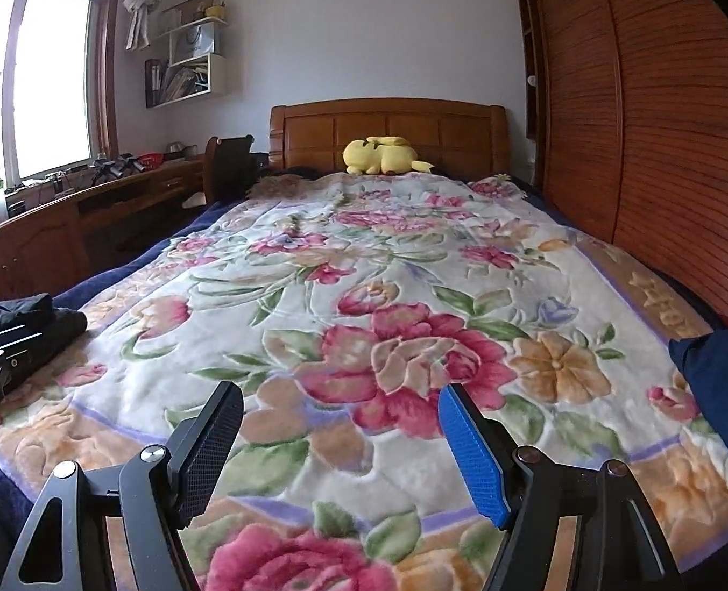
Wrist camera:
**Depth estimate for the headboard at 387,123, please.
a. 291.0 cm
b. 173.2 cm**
b

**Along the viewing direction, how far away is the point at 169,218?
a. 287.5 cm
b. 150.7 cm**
b

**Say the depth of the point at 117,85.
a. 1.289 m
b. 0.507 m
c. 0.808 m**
a

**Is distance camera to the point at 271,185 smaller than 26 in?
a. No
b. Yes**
a

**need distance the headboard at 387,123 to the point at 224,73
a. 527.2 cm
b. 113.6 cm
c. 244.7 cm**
b

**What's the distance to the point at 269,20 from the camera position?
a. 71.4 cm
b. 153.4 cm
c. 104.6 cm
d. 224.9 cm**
b

